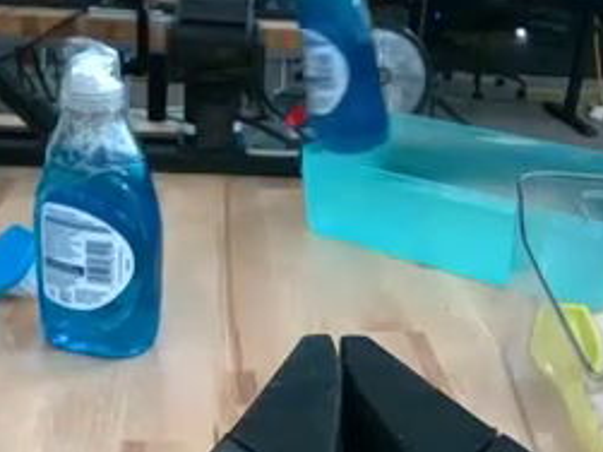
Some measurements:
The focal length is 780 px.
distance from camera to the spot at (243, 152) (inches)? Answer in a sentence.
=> Looking through the camera, the spot at (243, 152) is about 30 inches away.
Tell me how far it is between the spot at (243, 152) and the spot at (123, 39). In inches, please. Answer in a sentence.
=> The real-world distance between the spot at (243, 152) and the spot at (123, 39) is approximately 37 inches.
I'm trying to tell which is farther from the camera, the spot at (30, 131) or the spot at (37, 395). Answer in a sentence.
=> In this photo, of the spot at (30, 131) and the spot at (37, 395), the more distant one is the spot at (30, 131).
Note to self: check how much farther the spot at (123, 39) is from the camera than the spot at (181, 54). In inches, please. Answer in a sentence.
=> The difference in camera distance, the spot at (123, 39) minus the spot at (181, 54), is 35 inches.
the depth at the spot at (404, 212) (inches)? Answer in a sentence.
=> The picture puts the spot at (404, 212) at a depth of 23 inches.
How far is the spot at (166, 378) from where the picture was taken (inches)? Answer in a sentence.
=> Looking through the camera, the spot at (166, 378) is about 16 inches away.
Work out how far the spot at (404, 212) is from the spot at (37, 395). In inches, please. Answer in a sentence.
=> In the real scene, the spot at (404, 212) and the spot at (37, 395) are separated by 12 inches, point to point.
